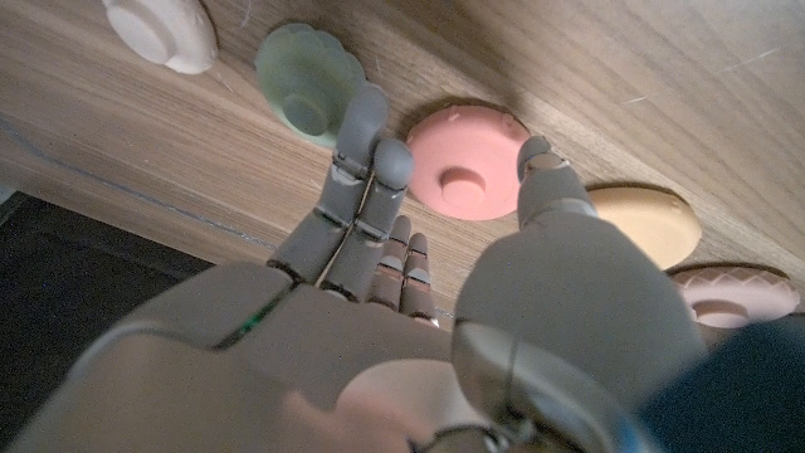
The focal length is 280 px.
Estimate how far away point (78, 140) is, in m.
0.301
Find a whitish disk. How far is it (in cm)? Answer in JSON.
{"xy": [157, 28], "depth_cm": 13.3}
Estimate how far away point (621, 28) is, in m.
0.109
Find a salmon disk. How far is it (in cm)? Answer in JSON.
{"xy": [467, 156], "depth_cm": 15.7}
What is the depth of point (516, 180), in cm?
16.2
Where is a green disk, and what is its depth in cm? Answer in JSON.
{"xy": [310, 78], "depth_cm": 14.0}
